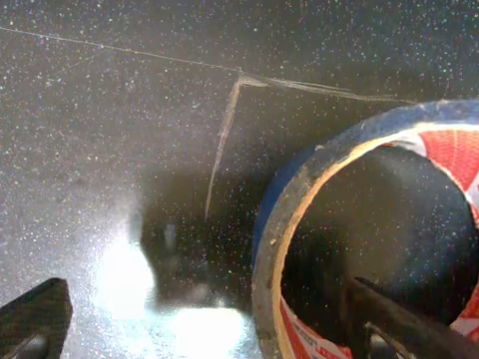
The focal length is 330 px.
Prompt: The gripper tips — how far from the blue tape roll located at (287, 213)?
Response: The separation between the fingertips and the blue tape roll located at (287, 213) measures 4.7cm.

